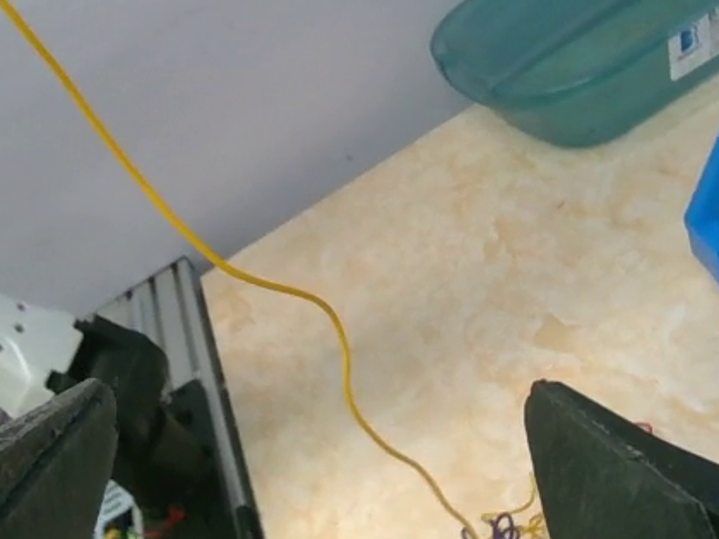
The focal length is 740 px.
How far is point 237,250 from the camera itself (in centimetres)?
82.7

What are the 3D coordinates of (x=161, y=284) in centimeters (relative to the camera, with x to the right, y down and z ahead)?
(-21.4, 1.7, 79.8)

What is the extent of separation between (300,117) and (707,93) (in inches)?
15.17

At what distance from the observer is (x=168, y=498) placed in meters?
0.538

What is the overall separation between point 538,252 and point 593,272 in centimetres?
5.3

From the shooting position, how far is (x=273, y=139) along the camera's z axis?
782 mm

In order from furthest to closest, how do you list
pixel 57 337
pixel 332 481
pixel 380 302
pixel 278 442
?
1. pixel 380 302
2. pixel 278 442
3. pixel 332 481
4. pixel 57 337

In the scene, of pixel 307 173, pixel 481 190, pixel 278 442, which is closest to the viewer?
pixel 278 442

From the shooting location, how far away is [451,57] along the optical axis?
69.9 centimetres

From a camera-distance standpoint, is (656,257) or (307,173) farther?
(307,173)

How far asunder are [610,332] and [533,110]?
0.673ft

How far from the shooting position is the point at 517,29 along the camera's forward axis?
76.9 centimetres

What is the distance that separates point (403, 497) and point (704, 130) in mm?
372

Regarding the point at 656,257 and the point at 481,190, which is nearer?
the point at 656,257

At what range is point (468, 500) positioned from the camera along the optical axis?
0.452 metres

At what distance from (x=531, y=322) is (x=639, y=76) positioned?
22.0 centimetres

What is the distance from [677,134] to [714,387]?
249 mm

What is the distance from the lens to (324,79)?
0.766m

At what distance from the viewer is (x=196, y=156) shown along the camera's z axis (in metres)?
0.767

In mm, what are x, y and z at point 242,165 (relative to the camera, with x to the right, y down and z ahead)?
(-125, -110, 787)

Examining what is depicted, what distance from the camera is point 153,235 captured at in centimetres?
79.9

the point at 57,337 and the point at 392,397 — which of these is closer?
the point at 57,337

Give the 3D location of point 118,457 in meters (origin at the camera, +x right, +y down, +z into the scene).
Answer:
(-0.165, 0.129, 0.500)
